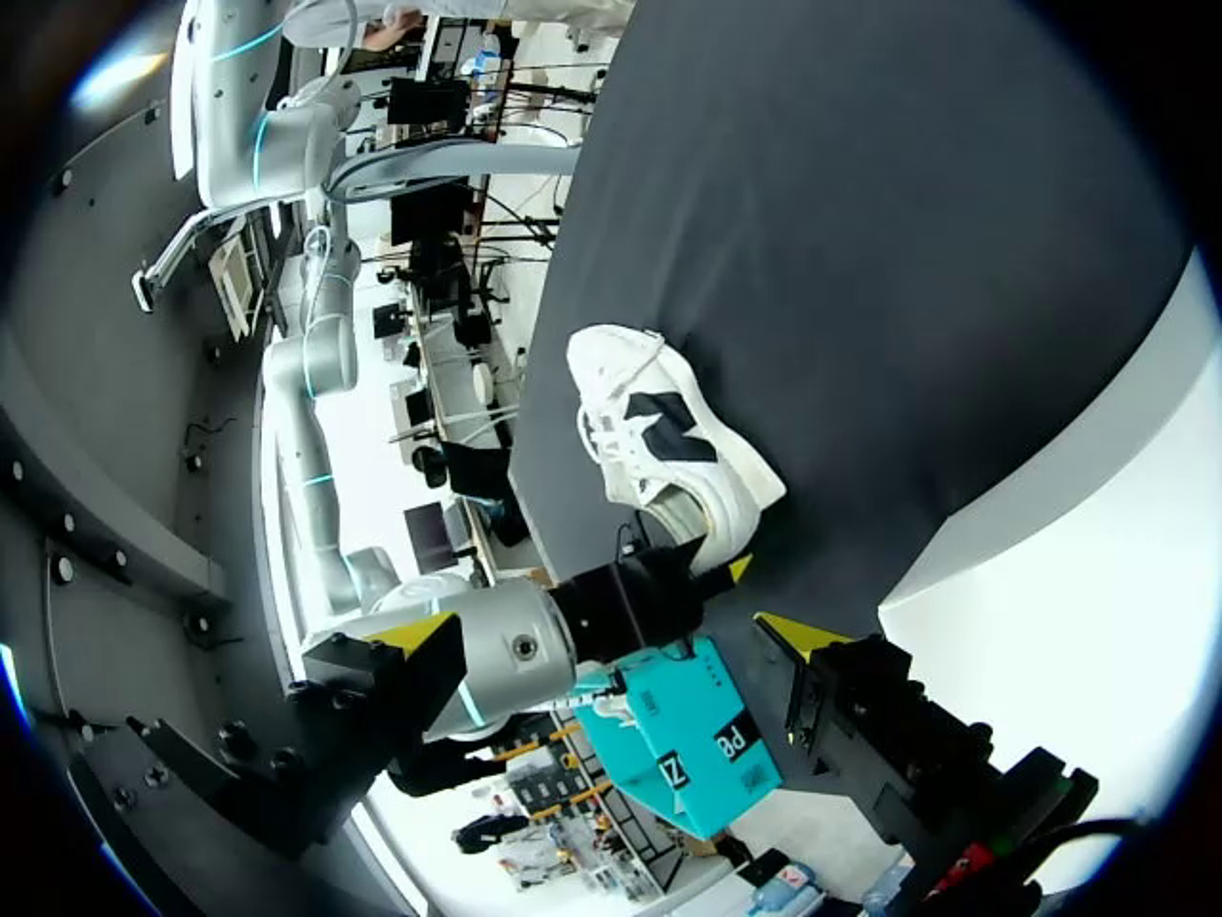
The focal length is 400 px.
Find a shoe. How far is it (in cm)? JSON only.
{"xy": [673, 463], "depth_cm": 35.1}
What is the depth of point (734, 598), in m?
0.473
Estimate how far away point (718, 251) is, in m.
0.355
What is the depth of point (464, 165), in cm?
73.4
